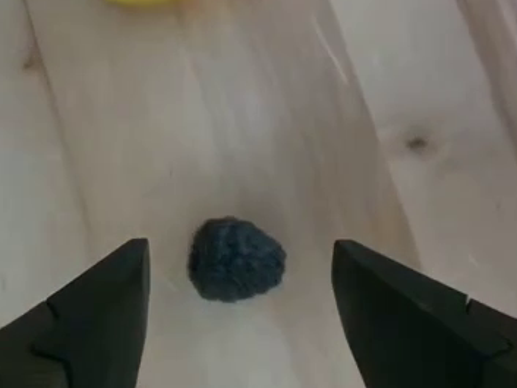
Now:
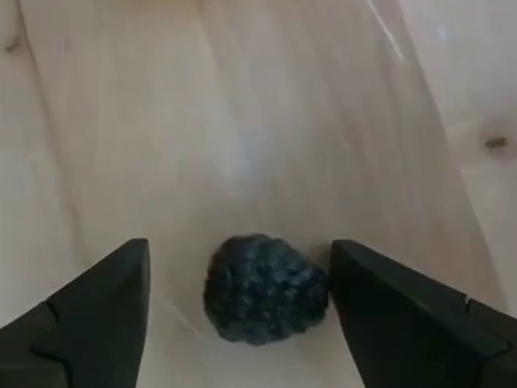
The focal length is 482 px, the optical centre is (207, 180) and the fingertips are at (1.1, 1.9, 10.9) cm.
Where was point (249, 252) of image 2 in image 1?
[222, 231]
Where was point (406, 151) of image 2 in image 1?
[347, 150]
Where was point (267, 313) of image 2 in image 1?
[236, 278]
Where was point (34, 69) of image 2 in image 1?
[47, 85]
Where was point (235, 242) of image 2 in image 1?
[211, 224]
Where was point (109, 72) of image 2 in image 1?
[109, 88]
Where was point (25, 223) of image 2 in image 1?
[43, 212]
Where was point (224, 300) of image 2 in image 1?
[203, 269]
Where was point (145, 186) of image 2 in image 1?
[141, 181]
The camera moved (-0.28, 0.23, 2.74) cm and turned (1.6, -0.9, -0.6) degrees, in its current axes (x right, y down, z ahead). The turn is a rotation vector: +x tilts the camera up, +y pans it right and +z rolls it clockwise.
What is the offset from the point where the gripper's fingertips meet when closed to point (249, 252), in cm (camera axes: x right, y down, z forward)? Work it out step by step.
In image 1: (222, 231)
Lens distortion: small
Without the rotation = (222, 231) rotated by (-1.6, 0.9, 0.6) degrees = (229, 245)
Shift in x = 229 - 249 = -20 px
Pixels from centre = 229 - 207 = 22 px
Depth = (focal length × move right - pixels from centre × move ahead) / shift = (482 × (-0.28) - 22 × 2.74) / (-20) = (-134.96 - 60.28) / (-20) = -195.24 / (-20) = 9.8 cm
Right of the camera = (x - centre x) × depth / focal length = (249 - 207) × 9.8 / 482 = 0.9 cm
Down from the camera = (y - centre y) × depth / focal length = (252 - 180) × 9.8 / 482 = 1.5 cm
From the fingertips = (right, down, depth) - fingertips = (0.9, 1.5, 9.8) - (1.1, 1.9, 10.9) = (-0.2, -0.4, -1.1) cm
Between the fingers? yes
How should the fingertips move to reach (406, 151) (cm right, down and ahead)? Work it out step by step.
In image 1: (347, 150)
Lens distortion: small
Without the rotation = (347, 150) rotated by (-1.6, 0.9, 0.6) degrees = (355, 165)
Shift in x = 355 - 406 = -51 px
Pixels from centre = 355 - 207 = 148 px
Depth = (focal length × move right - pixels from centre × move ahead) / shift = (482 × (-0.28) - 148 × 2.74) / (-51) = (-134.96 - 405.52) / (-51) = -540.48 / (-51) = 10.6 cm
Right of the camera = (x - centre x) × depth / focal length = (406 - 207) × 10.6 / 482 = 4.4 cm
Down from the camera = (y - centre y) × depth / focal length = (151 - 180) × 10.6 / 482 = -0.6 cm
From the fingertips = (right, down, depth) - fingertips = (4.4, -0.6, 10.6) - (1.1, 1.9, 10.9) = (3.3, -2.5, -0.3) cm
Between the fingers? no
